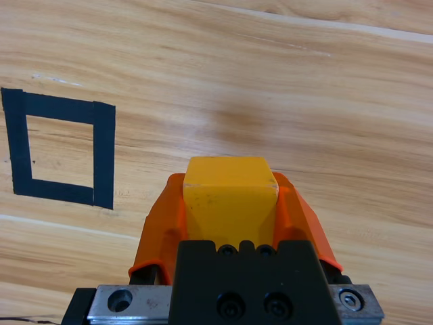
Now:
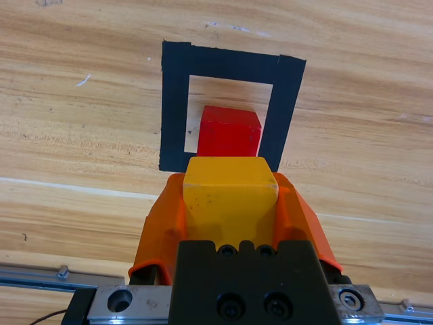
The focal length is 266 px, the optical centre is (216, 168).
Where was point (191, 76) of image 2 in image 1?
[27, 116]
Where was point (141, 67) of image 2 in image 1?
out of view
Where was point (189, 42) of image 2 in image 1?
[21, 89]
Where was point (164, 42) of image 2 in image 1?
[1, 88]
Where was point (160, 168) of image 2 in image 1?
[14, 192]
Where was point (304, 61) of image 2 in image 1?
[114, 106]
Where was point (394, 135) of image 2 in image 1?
hidden
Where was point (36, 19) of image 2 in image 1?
out of view
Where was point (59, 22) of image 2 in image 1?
out of view
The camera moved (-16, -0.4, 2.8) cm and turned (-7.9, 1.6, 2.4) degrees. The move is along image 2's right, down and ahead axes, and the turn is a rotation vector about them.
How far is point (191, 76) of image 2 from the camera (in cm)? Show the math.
Match in image 1: (27, 116)
Lens distortion: small
Corrected for the turn = (27, 116) rotated by (7.9, -1.6, -2.4) degrees = (6, 84)
Parallax in x = 6 - 191 = -185 px
Pixels from centre = 6 - 216 = -210 px
Depth = (focal length · move right - pixels from centre · move ahead) / parallax = (266 · (-16) - (-210) · 2.8) / (-185) = (-4256 - (-588)) / (-185) = -3668 / (-185) = 19.8 cm
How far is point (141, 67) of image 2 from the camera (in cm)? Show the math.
Match in image 1: out of view, so can't triangulate
Depth by eye ≈ 19.3 cm
